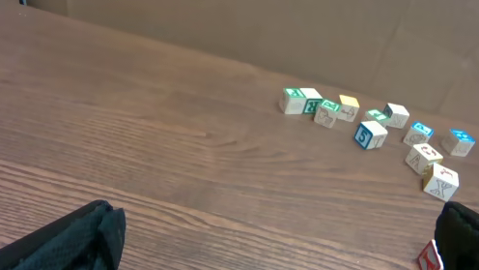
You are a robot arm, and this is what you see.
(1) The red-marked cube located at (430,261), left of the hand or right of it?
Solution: right
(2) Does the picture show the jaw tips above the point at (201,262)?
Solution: yes
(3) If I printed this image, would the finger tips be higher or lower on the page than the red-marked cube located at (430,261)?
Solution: higher
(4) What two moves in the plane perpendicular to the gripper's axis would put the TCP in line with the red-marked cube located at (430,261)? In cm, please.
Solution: right: 15.5 centimetres, then down: 18.8 centimetres
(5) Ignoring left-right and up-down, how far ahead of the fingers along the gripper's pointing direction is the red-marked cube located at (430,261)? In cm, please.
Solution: 13.1 centimetres
